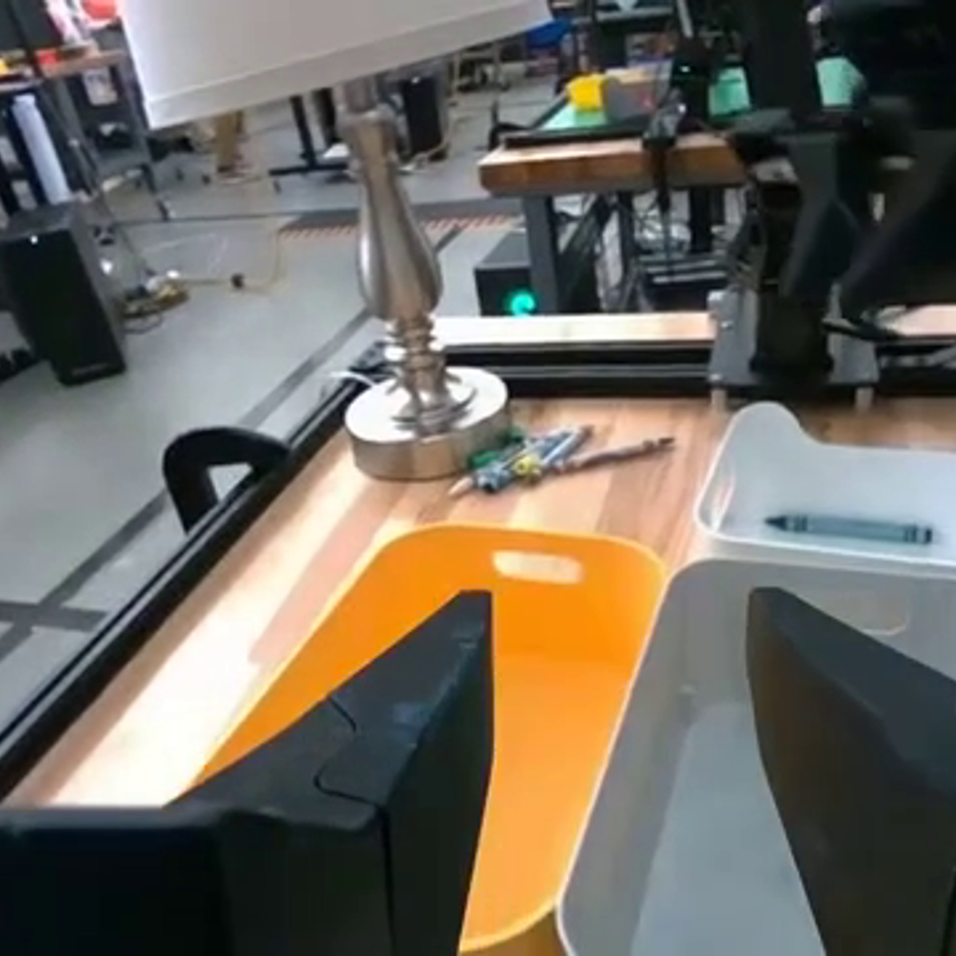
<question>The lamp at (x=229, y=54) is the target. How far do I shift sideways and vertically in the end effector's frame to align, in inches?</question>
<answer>7 inches left; 4 inches up</answer>
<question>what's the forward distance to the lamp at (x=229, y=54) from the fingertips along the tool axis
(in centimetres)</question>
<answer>39 centimetres</answer>
